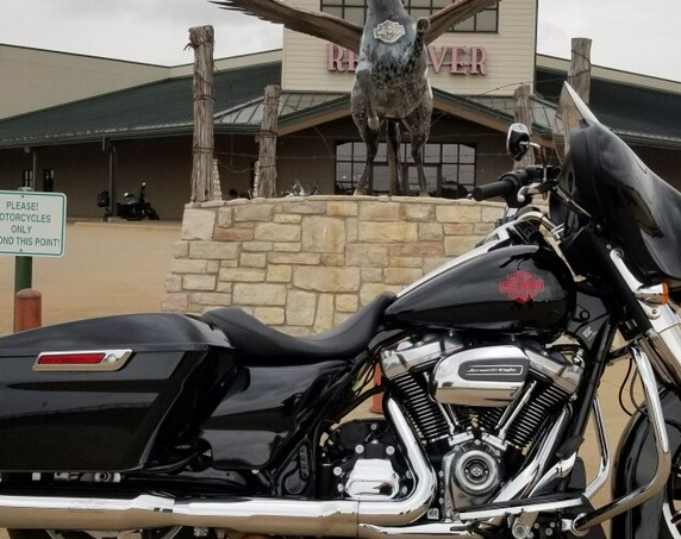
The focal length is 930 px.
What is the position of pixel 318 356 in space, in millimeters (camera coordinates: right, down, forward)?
(-64, 257, 2793)

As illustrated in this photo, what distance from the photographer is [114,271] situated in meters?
13.2

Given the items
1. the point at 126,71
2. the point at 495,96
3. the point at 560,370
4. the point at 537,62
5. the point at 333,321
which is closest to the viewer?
the point at 560,370

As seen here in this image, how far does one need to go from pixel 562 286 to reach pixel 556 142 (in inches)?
27.9

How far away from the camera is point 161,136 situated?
2648 centimetres

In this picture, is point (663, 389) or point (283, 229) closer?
point (663, 389)

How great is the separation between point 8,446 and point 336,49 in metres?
23.6

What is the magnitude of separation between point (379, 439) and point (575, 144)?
106 cm

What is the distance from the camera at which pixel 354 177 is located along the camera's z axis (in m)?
26.7

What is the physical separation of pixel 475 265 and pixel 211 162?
6.71 metres

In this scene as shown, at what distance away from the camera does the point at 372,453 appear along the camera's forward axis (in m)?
2.79

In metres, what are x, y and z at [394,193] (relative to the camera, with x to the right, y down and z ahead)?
(0.51, -0.72, 8.75)

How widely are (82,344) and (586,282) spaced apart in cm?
152

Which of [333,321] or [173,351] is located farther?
[333,321]

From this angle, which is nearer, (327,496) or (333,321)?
(327,496)

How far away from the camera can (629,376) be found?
121 inches

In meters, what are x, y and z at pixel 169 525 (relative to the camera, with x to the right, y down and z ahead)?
(-0.49, 0.73, 2.73)

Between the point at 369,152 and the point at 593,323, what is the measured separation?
6.67 meters

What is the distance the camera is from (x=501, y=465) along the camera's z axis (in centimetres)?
267

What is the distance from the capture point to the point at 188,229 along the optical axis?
27.4 ft

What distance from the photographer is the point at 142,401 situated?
2760mm

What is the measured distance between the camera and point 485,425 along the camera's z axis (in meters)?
2.72

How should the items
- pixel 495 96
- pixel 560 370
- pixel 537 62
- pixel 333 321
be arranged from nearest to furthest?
pixel 560 370 → pixel 333 321 → pixel 495 96 → pixel 537 62
